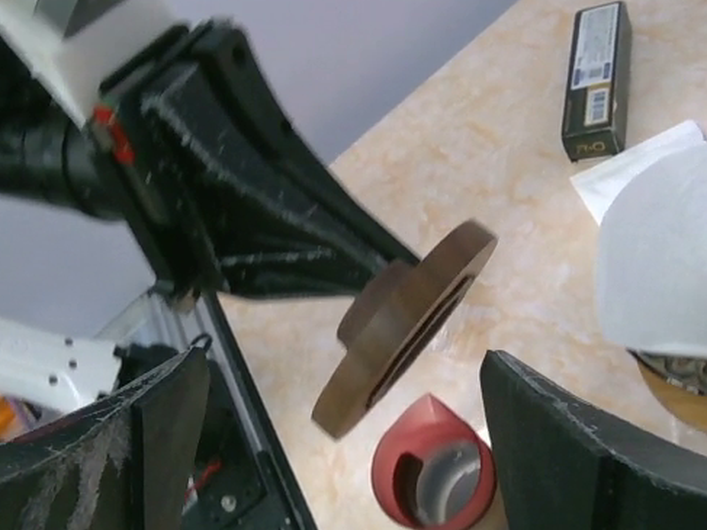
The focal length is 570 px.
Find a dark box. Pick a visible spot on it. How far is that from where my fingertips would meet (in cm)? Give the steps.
Where the fingertips would meet: at (344, 362), depth: about 14.9 cm
Dark box: at (601, 37), depth: about 57.5 cm
Forward = object depth - fingertip depth = 57.5 - 14.9 = 42.6 cm
Right of the fingertips: about 25.2 cm
Down from the fingertips: about -27.3 cm
Straight-line distance = sqrt(forward^2 + right^2 + down^2) = sqrt(42.6^2 + 25.2^2 + (-27.3)^2) = 56.5 cm
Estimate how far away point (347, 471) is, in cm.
51.0
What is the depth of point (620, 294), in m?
0.23
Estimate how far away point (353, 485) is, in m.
0.50
